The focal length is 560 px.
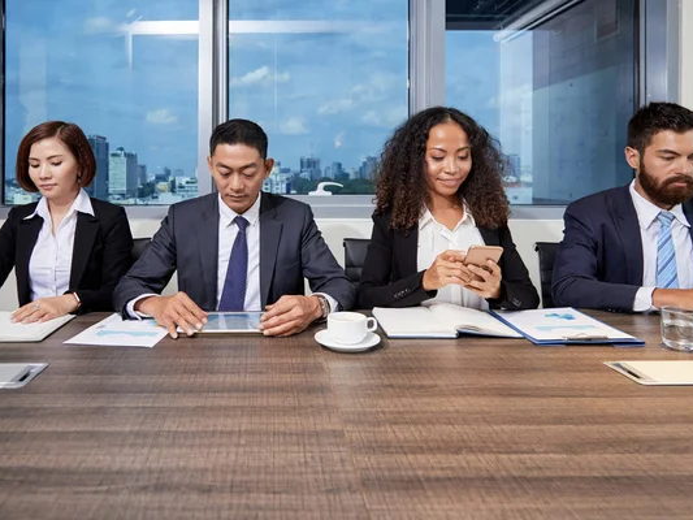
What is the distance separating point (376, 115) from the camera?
342cm

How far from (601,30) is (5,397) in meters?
3.89

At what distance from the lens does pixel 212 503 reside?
626 millimetres

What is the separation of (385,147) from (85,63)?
6.66 ft

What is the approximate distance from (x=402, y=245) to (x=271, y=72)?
1.77 metres

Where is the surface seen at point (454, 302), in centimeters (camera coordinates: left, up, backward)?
(-41, -16, -214)

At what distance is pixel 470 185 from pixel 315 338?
127cm

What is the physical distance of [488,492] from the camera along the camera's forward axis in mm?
651

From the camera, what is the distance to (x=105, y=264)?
7.46ft

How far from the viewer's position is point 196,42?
332 cm

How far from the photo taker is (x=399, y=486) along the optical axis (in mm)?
664

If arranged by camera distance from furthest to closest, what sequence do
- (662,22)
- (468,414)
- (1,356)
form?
(662,22)
(1,356)
(468,414)

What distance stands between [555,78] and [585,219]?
1.82 m

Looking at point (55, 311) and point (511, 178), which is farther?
point (511, 178)

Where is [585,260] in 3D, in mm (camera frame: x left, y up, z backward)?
(-882, -2, -2065)

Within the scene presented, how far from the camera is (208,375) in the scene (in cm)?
110

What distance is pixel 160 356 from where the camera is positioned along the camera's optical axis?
1236mm

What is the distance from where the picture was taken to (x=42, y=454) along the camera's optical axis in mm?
747

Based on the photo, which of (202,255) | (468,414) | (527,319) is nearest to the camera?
(468,414)

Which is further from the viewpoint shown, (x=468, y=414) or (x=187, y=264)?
(x=187, y=264)

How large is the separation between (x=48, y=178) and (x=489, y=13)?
2.72 meters

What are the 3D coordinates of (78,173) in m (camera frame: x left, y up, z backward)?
(1.11, 0.36, -2.33)

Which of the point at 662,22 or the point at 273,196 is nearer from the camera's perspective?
the point at 273,196
